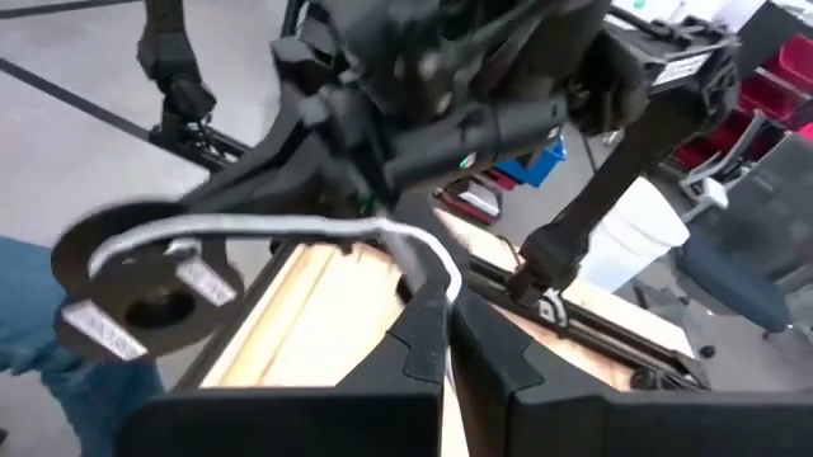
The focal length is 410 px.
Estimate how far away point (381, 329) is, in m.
0.546
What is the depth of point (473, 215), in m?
2.206
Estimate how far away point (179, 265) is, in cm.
16.2
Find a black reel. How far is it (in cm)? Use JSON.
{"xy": [161, 292], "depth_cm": 16.3}
